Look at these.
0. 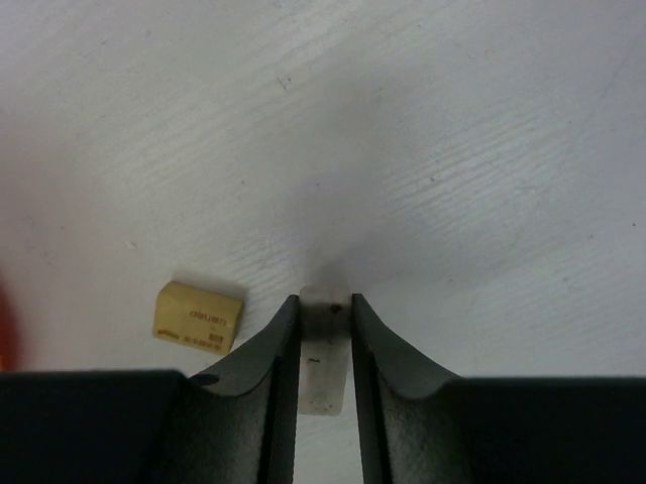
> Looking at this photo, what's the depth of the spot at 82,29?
13.3 cm
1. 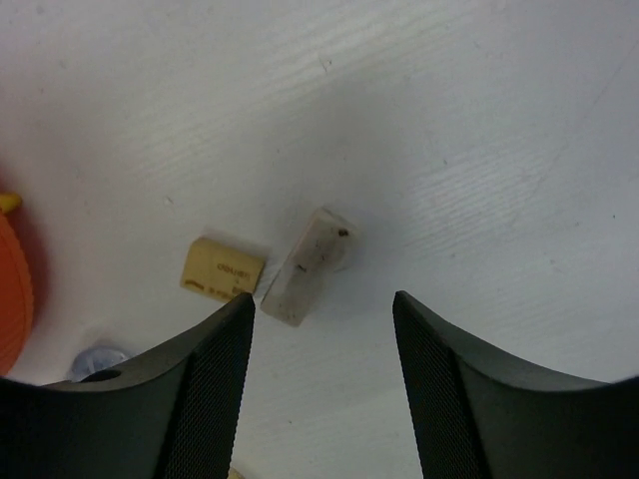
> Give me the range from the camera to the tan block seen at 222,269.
17.0 cm
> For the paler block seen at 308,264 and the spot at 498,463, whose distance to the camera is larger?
the paler block seen at 308,264
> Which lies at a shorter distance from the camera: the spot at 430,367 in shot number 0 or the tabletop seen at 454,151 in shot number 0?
the spot at 430,367 in shot number 0
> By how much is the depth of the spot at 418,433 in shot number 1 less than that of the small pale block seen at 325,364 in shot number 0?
3.4 cm
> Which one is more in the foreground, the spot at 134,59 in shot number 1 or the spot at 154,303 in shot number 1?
the spot at 134,59 in shot number 1
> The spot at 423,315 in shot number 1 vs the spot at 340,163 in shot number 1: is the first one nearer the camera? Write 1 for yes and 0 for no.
1
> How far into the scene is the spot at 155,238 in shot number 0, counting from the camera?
15.9 cm
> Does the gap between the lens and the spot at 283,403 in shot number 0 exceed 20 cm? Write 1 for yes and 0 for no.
0
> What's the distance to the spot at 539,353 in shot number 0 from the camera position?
16.9 cm
